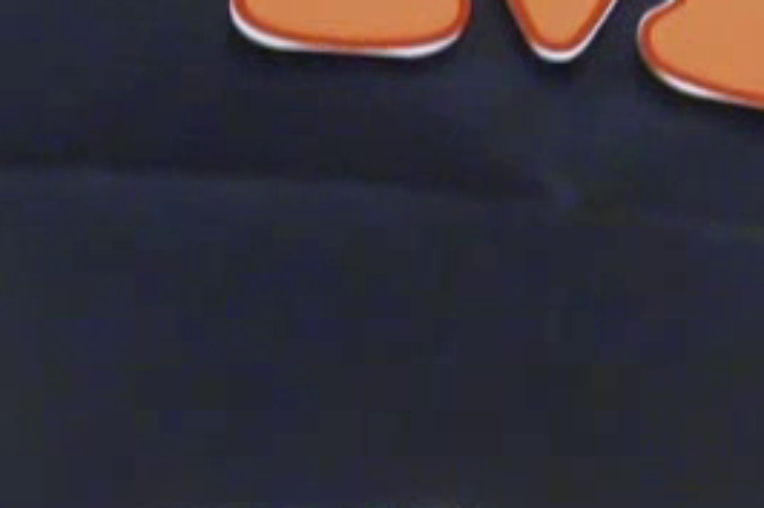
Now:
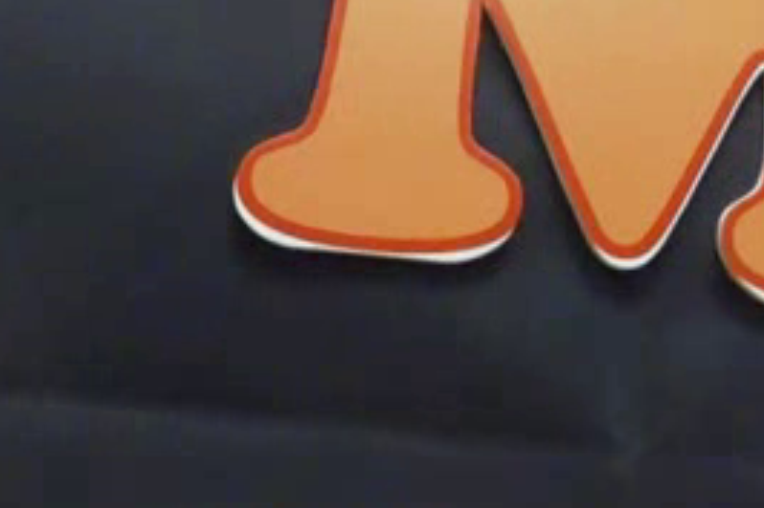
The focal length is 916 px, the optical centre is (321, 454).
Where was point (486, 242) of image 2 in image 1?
[440, 40]
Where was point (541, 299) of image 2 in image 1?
[487, 84]
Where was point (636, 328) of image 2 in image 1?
[567, 106]
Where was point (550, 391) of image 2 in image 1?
[495, 160]
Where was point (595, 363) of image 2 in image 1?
[534, 133]
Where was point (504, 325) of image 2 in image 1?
[457, 105]
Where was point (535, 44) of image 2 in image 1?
out of view
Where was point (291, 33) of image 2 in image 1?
out of view
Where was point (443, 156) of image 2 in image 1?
out of view
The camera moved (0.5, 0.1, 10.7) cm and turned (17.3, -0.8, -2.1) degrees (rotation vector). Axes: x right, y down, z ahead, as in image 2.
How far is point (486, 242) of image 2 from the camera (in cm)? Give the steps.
Match in image 1: (440, 40)
Lens distortion: too large to triangulate
Depth by eye ≈ 39.0 cm
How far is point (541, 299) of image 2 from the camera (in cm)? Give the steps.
Match in image 1: (487, 84)
Lens distortion: too large to triangulate
Depth by eye ≈ 39.6 cm
